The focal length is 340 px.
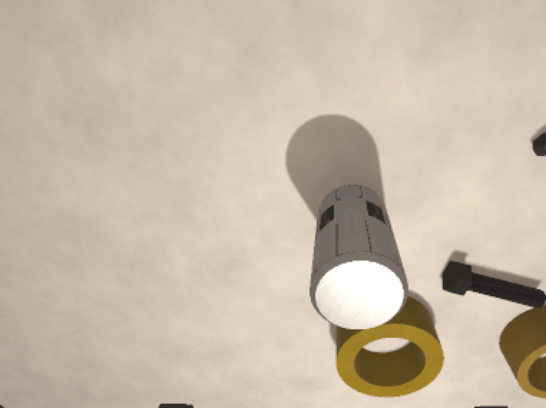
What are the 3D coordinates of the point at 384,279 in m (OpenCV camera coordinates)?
(0.073, 0.050, 0.206)

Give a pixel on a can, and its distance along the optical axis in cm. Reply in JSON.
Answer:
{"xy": [356, 261], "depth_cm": 20.4}

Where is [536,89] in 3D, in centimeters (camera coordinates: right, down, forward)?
(21.2, -9.1, 25.2)

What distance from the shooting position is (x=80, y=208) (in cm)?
37.2

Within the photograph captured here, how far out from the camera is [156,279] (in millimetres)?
396

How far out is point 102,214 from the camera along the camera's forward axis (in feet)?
1.216

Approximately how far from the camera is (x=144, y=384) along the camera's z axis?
47.8cm

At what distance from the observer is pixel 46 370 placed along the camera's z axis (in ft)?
1.607

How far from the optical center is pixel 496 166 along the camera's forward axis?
0.921ft

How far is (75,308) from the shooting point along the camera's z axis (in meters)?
0.433

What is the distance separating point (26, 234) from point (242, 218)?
0.222m

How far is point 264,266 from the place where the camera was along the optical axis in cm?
36.6
